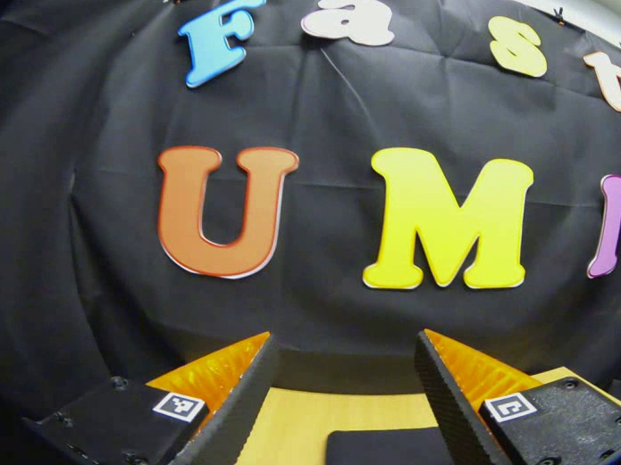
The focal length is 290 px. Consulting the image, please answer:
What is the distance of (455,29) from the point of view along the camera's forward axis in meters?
0.466

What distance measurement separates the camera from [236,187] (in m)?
0.548

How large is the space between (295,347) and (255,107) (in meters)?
0.567

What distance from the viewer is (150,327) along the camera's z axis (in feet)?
1.928

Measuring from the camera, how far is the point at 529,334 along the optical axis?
0.487 m

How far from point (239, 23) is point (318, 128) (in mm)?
416

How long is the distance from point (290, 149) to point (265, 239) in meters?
0.202

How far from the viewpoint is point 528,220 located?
0.474 metres

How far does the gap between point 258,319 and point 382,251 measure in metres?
0.288

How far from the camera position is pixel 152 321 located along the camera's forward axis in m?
0.579

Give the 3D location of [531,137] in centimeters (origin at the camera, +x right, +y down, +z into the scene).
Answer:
(48.2, -24.0, 46.2)

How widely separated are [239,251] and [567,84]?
0.945m

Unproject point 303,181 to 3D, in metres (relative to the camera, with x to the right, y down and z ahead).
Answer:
(-0.015, -0.108, 0.529)

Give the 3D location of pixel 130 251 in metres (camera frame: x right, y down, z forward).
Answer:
(-0.419, 0.052, 0.563)

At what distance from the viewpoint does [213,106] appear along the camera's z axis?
0.556m

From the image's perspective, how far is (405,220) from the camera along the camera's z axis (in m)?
0.506

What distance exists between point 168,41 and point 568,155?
3.555ft

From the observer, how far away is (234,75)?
54.3cm
